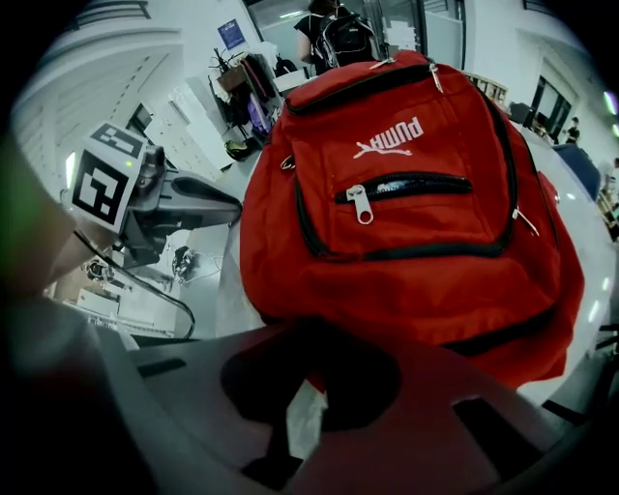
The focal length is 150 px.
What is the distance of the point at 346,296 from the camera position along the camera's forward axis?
9.4cm

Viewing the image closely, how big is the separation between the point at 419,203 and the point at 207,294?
160.3 centimetres

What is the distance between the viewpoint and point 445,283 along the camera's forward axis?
7.3cm

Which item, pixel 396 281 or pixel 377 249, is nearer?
pixel 396 281

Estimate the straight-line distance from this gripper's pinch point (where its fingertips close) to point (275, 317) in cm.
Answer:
2.6

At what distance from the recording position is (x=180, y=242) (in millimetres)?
1615

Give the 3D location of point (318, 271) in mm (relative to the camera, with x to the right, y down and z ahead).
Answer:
(3, 17, 102)

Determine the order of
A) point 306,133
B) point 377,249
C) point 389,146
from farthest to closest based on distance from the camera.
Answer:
1. point 306,133
2. point 389,146
3. point 377,249

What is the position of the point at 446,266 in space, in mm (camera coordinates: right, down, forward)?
(87, 13, 77)

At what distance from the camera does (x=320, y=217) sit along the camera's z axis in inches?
4.86

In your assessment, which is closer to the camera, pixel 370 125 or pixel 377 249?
pixel 377 249

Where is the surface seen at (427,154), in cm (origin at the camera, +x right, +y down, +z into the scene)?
(10.7, -8.9, 10.6)

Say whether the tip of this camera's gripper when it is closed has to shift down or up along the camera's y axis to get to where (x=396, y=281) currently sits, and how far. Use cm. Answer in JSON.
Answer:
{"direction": "up", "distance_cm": 3.2}

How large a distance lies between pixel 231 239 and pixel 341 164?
165 mm

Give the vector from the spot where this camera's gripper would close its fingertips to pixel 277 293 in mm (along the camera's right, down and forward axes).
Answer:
(-23, -15, 6)

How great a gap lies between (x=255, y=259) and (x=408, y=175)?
6.16 inches

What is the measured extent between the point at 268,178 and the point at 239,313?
0.163 m

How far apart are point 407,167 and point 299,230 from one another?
0.112 m

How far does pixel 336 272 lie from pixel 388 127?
0.540ft

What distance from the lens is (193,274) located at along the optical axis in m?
1.311

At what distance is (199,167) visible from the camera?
2035 mm

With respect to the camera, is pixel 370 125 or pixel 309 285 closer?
pixel 309 285

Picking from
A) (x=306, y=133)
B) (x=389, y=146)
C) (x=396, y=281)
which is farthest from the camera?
(x=306, y=133)

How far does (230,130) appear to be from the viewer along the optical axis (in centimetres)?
177.3

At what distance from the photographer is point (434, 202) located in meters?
0.097

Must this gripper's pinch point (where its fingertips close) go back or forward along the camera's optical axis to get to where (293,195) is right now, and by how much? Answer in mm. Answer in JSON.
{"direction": "forward", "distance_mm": 46}

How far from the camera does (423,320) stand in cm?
7.1
